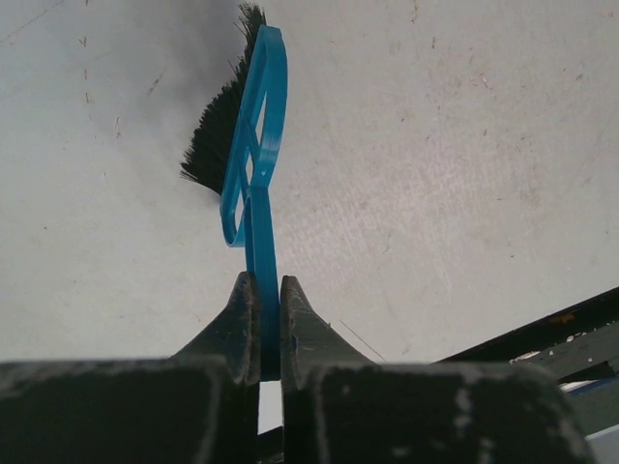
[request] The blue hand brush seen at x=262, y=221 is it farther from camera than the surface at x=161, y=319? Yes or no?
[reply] No
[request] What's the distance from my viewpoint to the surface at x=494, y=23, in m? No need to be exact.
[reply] 0.23 meters
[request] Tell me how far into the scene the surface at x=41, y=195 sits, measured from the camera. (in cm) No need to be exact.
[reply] 22 centimeters
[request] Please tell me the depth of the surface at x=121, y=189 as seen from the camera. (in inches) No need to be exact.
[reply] 9 inches
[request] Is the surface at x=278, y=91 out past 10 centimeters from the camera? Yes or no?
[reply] Yes
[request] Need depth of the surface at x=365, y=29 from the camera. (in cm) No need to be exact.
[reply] 22 centimeters
